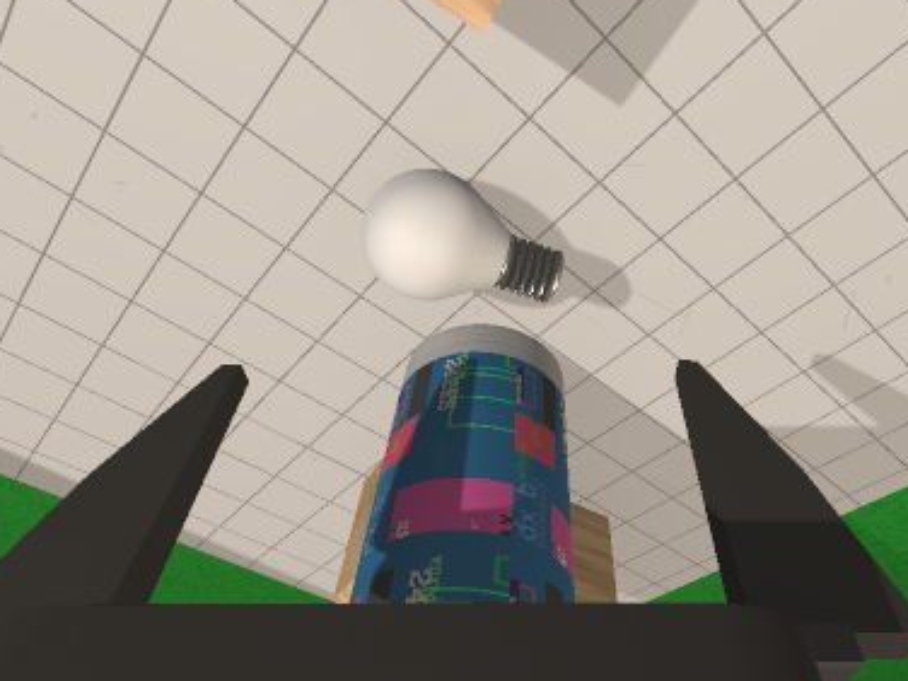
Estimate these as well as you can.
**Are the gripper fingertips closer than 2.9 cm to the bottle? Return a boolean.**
False

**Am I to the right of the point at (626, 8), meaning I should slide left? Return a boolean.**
False

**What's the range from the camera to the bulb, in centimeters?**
15.5

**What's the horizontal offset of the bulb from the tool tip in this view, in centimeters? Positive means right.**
-0.4

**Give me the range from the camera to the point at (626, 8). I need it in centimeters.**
15.0

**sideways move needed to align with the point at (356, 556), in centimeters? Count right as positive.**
-5.1

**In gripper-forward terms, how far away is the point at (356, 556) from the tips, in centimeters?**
1.7

